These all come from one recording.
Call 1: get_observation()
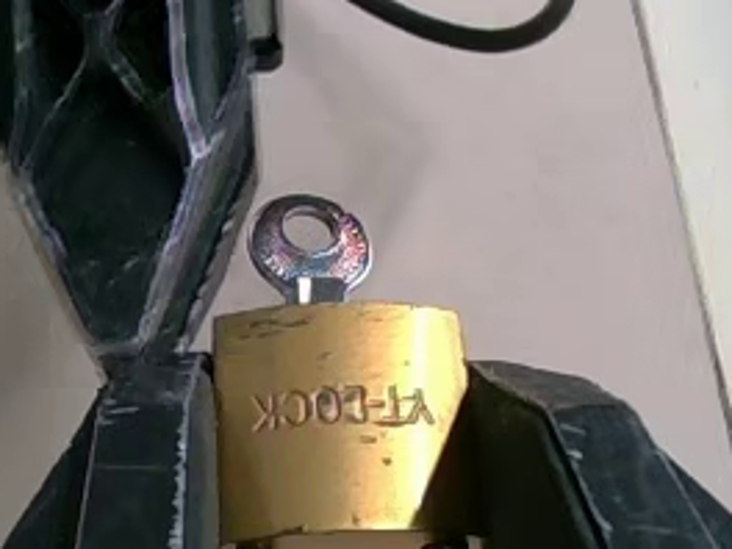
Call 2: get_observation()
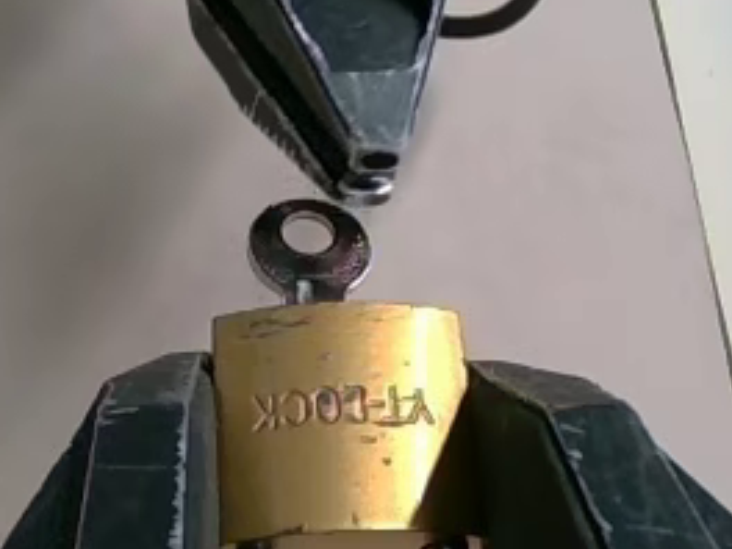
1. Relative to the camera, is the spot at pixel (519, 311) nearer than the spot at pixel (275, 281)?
no
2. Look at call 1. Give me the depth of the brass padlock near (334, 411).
Somewhere near 10 cm.
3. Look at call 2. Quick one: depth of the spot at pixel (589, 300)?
The depth is 30 cm.
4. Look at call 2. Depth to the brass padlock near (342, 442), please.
9 cm.
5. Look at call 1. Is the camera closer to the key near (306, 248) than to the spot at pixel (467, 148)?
yes
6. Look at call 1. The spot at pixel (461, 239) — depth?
Approximately 29 cm.
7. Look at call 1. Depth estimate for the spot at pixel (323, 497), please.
10 cm.
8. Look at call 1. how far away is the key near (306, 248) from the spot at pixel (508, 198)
They're about 20 cm apart.
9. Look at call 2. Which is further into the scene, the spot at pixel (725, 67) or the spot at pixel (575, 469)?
The spot at pixel (725, 67) is further away.
